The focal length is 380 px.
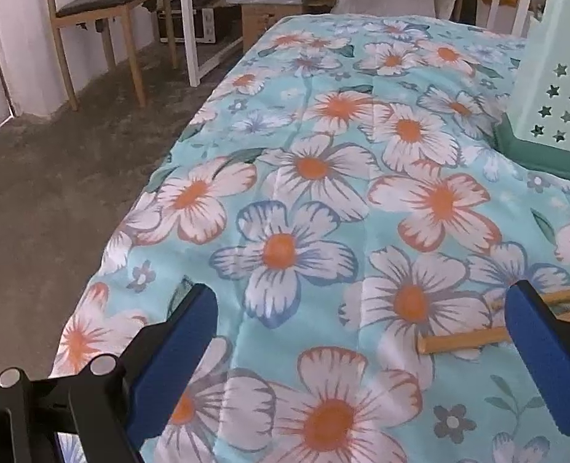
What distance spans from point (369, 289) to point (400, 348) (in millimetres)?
31

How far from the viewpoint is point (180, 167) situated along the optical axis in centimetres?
24.2

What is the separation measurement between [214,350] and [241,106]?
0.668ft

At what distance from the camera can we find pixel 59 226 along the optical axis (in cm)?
89.4

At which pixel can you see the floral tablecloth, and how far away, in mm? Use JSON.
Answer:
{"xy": [334, 176], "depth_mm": 207}

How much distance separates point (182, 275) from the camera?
6.82 inches

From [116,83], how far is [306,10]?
2.823ft

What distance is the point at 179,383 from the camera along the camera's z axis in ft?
0.30

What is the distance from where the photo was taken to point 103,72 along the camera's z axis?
150.0cm

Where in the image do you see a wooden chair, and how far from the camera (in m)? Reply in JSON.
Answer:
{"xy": [101, 2], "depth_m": 1.016}

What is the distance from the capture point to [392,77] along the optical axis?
0.29 meters

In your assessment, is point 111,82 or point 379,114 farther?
point 111,82

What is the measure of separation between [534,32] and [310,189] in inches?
7.30

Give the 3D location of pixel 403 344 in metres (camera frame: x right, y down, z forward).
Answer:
(0.048, 0.049, 0.149)

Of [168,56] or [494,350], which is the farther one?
[168,56]

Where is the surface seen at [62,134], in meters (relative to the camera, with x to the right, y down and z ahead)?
(-0.841, -0.317, 1.190)

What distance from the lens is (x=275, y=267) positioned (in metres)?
0.17

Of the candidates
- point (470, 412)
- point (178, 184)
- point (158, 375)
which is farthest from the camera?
point (178, 184)

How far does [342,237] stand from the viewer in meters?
0.18
